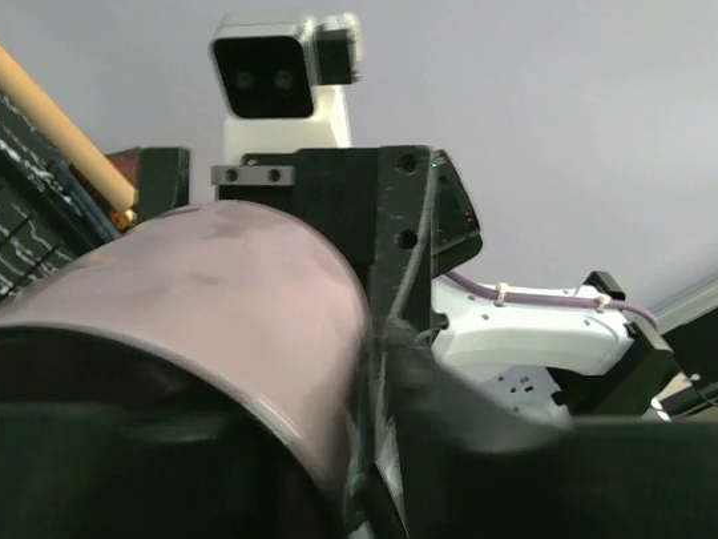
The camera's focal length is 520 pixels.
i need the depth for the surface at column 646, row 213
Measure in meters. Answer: 0.748m.
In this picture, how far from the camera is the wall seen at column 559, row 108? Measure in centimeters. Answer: 68.9cm.
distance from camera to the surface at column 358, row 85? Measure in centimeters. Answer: 67.9cm.
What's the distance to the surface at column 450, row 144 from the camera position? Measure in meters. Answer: 0.709m.
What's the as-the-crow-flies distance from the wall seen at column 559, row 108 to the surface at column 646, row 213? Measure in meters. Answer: 0.208m.
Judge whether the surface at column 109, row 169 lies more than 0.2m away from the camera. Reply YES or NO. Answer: YES.
